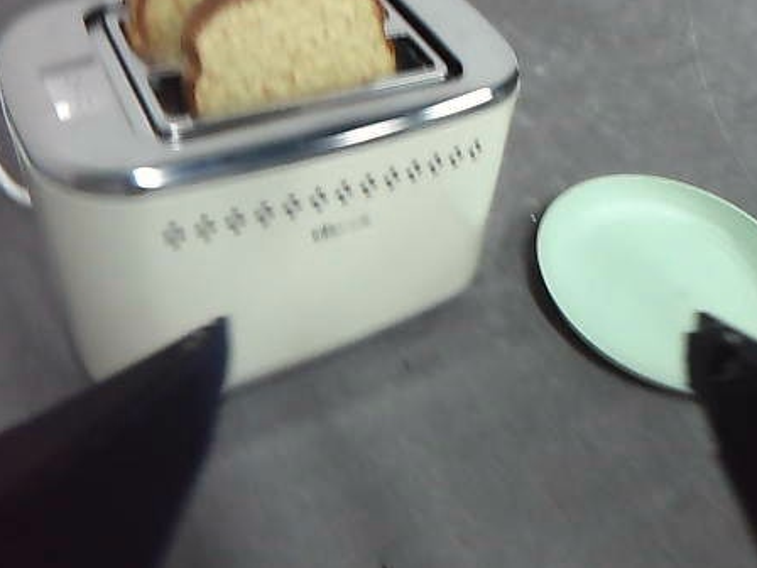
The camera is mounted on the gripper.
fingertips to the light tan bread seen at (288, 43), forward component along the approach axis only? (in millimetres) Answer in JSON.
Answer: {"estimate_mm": 246}
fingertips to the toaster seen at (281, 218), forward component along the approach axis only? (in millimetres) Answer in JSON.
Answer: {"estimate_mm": 220}
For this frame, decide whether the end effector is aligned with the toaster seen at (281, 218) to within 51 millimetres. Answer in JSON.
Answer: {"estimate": false}
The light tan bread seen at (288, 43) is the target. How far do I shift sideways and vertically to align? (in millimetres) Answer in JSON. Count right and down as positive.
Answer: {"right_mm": -82, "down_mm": -8}
